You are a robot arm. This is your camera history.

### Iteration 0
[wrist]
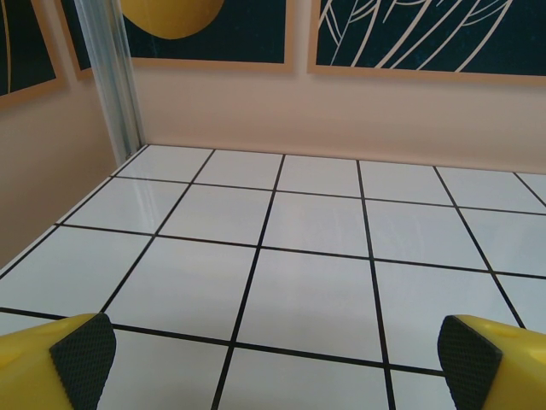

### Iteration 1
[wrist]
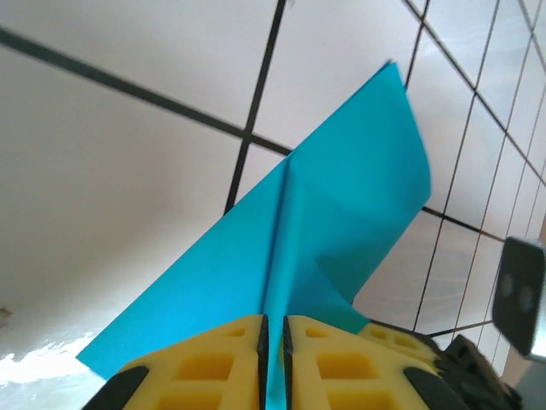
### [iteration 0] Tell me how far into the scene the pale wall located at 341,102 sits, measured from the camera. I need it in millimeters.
452mm.


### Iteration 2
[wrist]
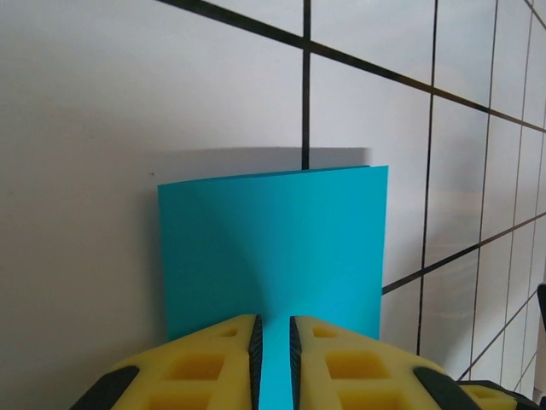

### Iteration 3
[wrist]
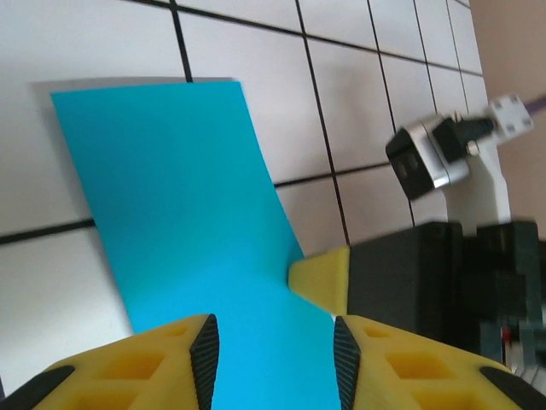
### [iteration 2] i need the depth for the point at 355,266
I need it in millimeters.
130mm.

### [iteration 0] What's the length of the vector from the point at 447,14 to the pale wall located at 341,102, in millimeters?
152mm.

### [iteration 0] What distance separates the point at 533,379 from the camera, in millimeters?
62mm.

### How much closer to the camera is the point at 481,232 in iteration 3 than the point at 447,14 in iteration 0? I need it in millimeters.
232mm.

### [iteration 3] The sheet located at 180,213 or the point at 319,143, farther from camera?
The point at 319,143.

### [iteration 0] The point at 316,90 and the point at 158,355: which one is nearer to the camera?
The point at 158,355.

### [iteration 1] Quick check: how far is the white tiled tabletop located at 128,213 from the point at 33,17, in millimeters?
54mm.

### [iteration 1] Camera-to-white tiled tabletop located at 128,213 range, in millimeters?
102mm.

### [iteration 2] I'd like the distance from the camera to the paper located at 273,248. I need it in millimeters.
100mm.

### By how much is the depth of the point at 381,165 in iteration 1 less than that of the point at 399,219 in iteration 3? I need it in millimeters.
106mm.

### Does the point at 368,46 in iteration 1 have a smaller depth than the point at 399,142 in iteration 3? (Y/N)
Y.

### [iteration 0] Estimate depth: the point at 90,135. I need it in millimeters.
430mm.

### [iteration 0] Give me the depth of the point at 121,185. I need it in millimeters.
394mm.

